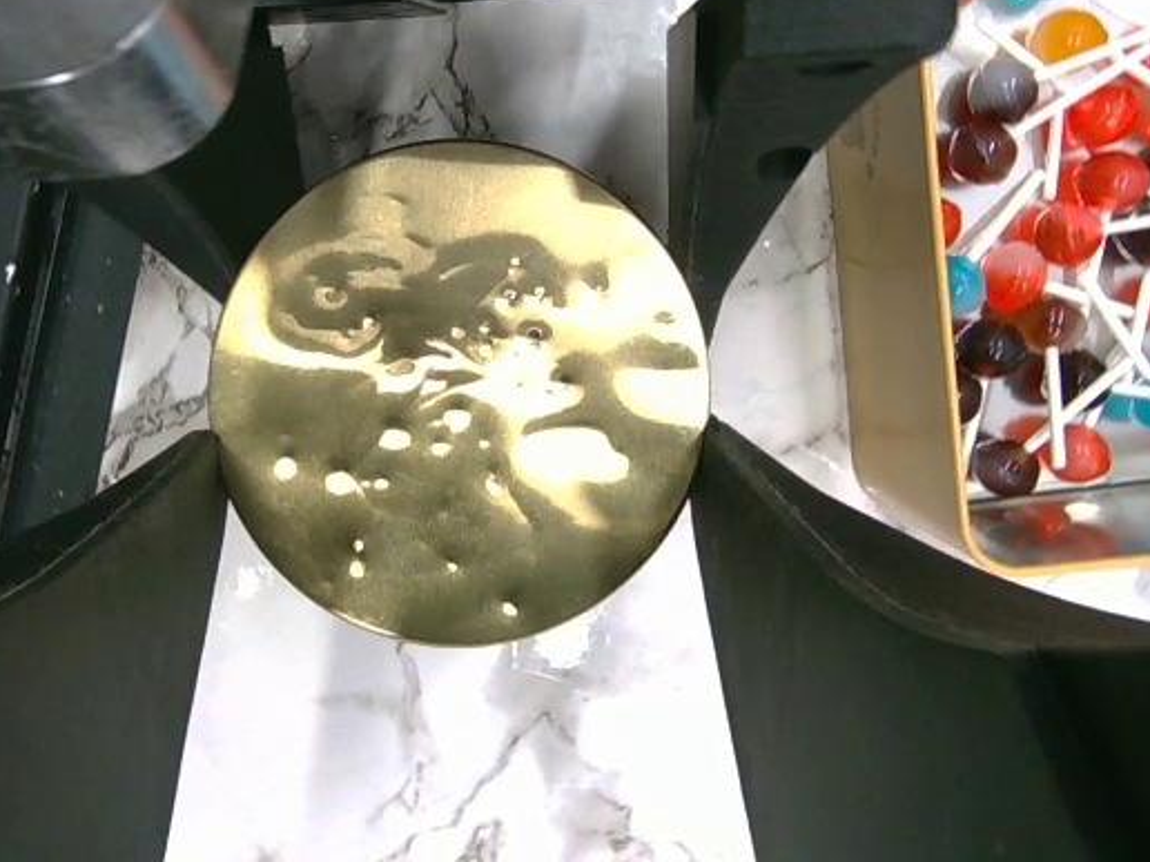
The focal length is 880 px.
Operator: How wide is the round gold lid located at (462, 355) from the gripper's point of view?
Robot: Maybe 79 millimetres.
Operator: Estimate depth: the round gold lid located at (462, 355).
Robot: Approximately 139 millimetres.
